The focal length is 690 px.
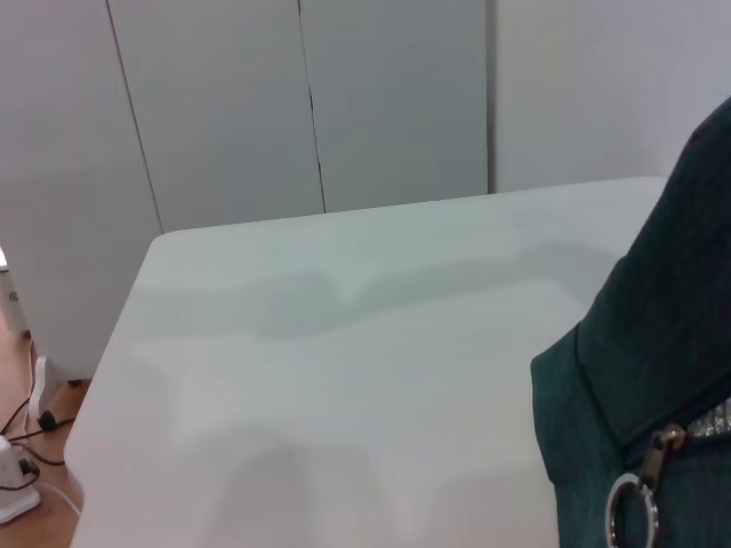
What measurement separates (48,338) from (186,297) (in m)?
1.190

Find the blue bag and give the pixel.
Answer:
(657, 378)

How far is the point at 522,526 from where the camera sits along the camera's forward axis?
360 mm

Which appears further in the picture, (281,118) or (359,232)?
(281,118)

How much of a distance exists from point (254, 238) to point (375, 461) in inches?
14.41

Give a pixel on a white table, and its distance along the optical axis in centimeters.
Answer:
(344,378), 48.5 centimeters

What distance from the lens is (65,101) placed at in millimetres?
1336

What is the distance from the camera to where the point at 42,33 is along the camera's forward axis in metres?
1.273

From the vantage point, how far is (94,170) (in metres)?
1.406

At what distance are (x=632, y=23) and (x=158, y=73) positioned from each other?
87.0 cm

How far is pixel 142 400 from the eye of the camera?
47.2 cm

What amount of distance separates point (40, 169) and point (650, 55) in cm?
117.2

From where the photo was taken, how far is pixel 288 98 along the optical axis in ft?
4.307

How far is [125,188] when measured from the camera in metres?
1.423

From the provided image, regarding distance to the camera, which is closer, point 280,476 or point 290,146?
point 280,476

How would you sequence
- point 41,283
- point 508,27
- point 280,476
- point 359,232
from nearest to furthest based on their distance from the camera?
point 280,476
point 359,232
point 508,27
point 41,283

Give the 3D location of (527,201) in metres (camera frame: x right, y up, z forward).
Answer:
(0.176, 0.085, 0.791)

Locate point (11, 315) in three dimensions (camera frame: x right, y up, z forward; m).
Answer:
(-0.985, -0.108, 1.904)

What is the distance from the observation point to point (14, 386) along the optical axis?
6.015ft
